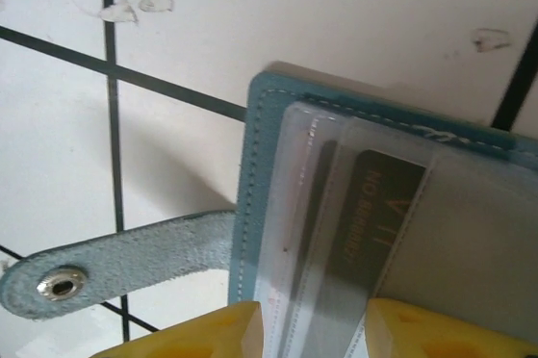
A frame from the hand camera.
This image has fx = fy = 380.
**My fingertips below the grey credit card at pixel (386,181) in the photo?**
yes

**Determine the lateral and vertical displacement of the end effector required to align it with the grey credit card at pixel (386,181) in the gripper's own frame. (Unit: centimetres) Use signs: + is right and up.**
1.4, 3.7

